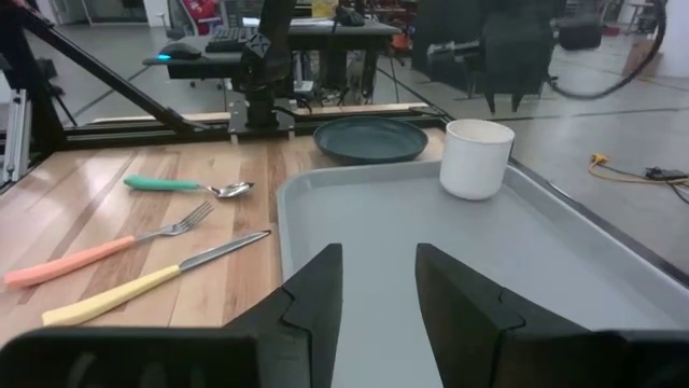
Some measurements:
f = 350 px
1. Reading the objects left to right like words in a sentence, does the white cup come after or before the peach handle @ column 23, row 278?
after
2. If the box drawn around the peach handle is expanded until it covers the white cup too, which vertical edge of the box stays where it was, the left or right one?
left
